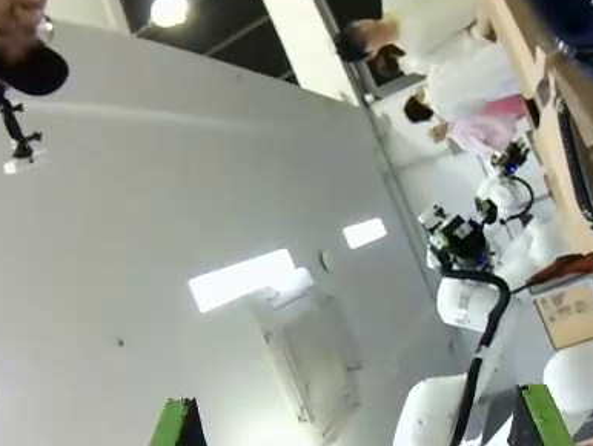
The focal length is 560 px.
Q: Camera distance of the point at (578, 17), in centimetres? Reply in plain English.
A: Seen from the camera, the point at (578, 17) lies at a depth of 42.6 centimetres.
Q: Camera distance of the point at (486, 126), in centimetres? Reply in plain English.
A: Seen from the camera, the point at (486, 126) lies at a depth of 410.8 centimetres.
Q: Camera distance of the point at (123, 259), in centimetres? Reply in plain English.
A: Seen from the camera, the point at (123, 259) lies at a depth of 241.8 centimetres.
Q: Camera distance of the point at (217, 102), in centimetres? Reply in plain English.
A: Seen from the camera, the point at (217, 102) lies at a depth of 369.1 centimetres.
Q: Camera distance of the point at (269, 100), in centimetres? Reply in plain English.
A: Seen from the camera, the point at (269, 100) lies at a depth of 439.6 centimetres.
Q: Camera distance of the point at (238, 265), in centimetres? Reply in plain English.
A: Seen from the camera, the point at (238, 265) lies at a depth of 313.1 centimetres.
